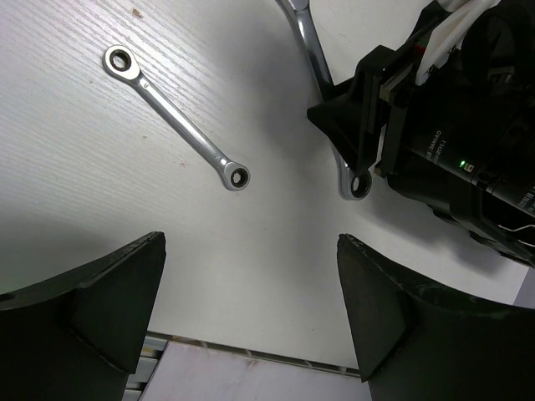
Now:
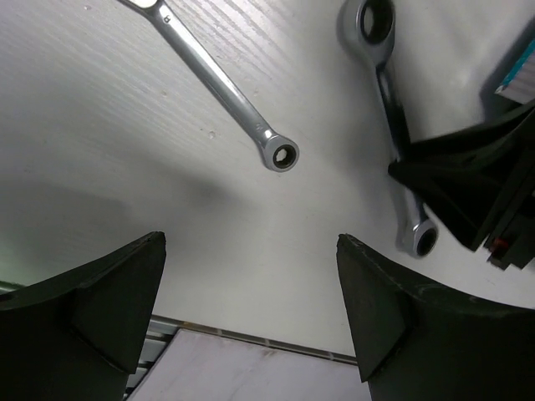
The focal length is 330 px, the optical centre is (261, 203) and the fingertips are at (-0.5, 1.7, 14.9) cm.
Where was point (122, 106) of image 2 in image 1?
[114, 148]
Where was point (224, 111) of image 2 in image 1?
[190, 148]
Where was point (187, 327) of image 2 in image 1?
[176, 340]
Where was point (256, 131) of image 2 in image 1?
[215, 160]
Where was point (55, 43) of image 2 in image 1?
[67, 107]
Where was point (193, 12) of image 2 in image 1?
[162, 81]
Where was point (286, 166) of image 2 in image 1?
[241, 185]
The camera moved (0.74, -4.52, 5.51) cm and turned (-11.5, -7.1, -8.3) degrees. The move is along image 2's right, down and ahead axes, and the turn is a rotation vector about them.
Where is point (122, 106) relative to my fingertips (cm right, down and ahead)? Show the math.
Match in image 1: (114, 148)
Lens distortion: small
With the camera's turn undone = (114, 148) rotated by (11.5, 7.1, 8.3) degrees = (168, 62)
Parallax in x = 168 − 122 = 46 px
Pixels from centre = 168 − 261 = -93 px
Depth = (focal length × move right − pixels from centre × move ahead) / parallax = (330 × 0.74 − (-93) × 5.51) / 46 = (244.2 − (-512.43)) / 46 = 756.63 / 46 = 16.4 cm
Right of the camera = (x − centre x) × depth / focal length = (122 − 261) × 16.4 / 330 = -6.9 cm
Down from the camera = (y − centre y) × depth / focal length = (106 − 203) × 16.4 / 330 = -4.8 cm
Offset = (right, down, depth) − fingertips = (-6.9, -4.8, 16.4) − (-0.5, 1.7, 14.9) = (-6.4, -6.5, 1.5) cm
Between the fingers? no
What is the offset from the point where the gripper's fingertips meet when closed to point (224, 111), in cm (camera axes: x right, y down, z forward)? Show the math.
Match in image 1: (190, 148)
Lens distortion: small
With the camera's turn undone = (190, 148) rotated by (11.5, 7.1, 8.3) degrees = (243, 71)
Parallax in y = 71 − 111 = -40 px
Pixels from centre = 71 − 203 = -132 px
Depth = (focal length × move down − pixels from centre × move ahead) / parallax = (330 × (-4.52) − (-132) × 5.51) / (-40) = (-1491.6 − (-727.32)) / (-40) = -764.28 / (-40) = 19.1 cm
Right of the camera = (x − centre x) × depth / focal length = (224 − 261) × 19.1 / 330 = -2.1 cm
Down from the camera = (y − centre y) × depth / focal length = (111 − 203) × 19.1 / 330 = -5.3 cm
Offset = (right, down, depth) − fingertips = (-2.1, -5.3, 19.1) − (-0.5, 1.7, 14.9) = (-1.6, -7.0, 4.2) cm
Between the fingers? no
